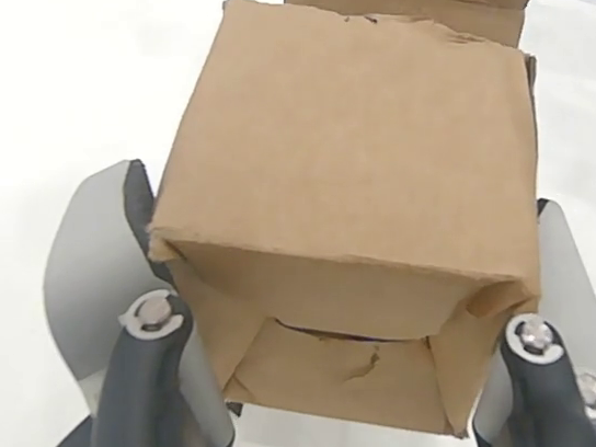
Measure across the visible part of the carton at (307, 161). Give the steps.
True size ≈ 7.0 cm
Opposite edges: (175, 139), (535, 201)
Apparent size = √((535 − 175)² + (201 − 139)²) = 365 px
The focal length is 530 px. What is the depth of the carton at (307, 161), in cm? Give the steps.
Distance = focal length × true size ÷ apparent size = 530 × 7.0 ÷ 365 = 10.2 cm
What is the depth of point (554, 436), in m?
0.07
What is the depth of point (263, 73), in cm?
11.3
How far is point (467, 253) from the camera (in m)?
0.09
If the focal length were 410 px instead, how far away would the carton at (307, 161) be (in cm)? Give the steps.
Distance = focal length × true size ÷ apparent size = 410 × 7.0 ÷ 365 = 7.9 cm
